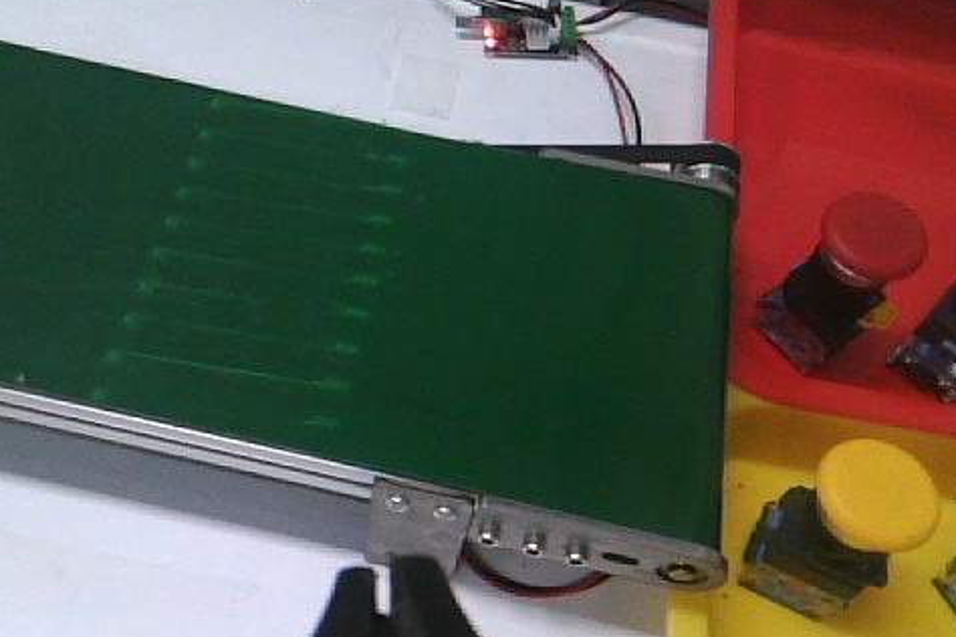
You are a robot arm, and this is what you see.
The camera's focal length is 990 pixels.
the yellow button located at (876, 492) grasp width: 1.4 inches
